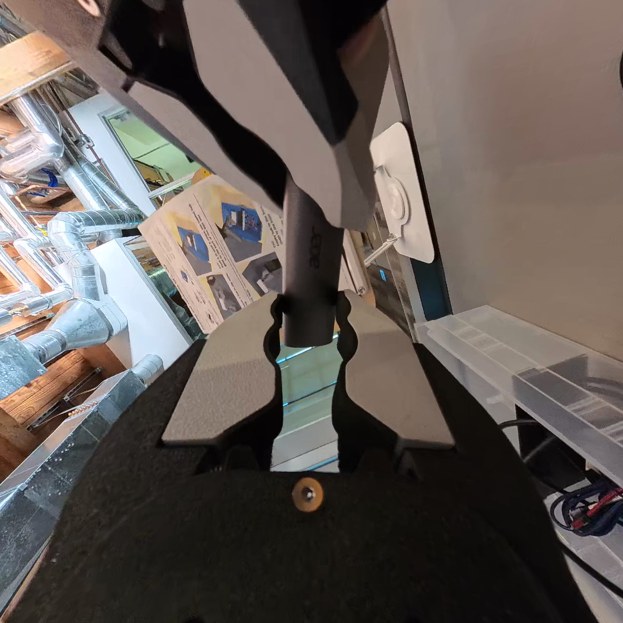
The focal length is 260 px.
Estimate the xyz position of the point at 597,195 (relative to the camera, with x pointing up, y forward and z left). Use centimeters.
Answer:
(8.5, 19.1, -20.8)

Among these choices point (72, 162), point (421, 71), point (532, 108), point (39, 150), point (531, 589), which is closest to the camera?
point (531, 589)

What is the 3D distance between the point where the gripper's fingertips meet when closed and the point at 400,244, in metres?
0.466

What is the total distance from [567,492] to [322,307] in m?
0.364

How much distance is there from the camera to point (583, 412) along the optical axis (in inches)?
7.56

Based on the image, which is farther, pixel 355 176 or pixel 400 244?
pixel 400 244

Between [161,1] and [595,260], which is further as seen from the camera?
[595,260]

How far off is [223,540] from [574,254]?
1.027ft

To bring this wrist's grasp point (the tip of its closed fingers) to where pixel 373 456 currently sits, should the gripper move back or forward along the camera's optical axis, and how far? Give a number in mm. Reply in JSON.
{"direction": "back", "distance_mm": 85}

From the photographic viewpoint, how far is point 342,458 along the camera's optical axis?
0.410 metres

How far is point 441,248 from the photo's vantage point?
0.415m

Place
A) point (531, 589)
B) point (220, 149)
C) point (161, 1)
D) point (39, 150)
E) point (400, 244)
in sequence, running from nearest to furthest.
1. point (531, 589)
2. point (161, 1)
3. point (220, 149)
4. point (400, 244)
5. point (39, 150)

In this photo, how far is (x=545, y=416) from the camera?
196 millimetres

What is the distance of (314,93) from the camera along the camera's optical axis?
0.061m

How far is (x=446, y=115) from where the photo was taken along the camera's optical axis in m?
0.293

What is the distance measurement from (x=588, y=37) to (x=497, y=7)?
0.082m

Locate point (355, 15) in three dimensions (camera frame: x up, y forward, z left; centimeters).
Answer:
(7.6, 6.7, -1.1)

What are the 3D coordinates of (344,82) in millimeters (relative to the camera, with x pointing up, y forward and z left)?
(56, 64, -8)

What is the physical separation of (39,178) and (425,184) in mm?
3872

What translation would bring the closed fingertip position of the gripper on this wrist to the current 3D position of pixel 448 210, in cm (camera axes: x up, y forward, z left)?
(13.1, 21.5, -19.0)

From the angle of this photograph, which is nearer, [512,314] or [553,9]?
[553,9]

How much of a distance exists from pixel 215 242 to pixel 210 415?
446 millimetres

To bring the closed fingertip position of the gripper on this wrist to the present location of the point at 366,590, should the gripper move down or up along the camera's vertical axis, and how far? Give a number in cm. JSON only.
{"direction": "down", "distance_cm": 5.0}

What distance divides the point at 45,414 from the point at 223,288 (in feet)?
9.365

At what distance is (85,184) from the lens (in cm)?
277.0

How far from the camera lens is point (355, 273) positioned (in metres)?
0.417

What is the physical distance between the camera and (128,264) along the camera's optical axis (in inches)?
99.61
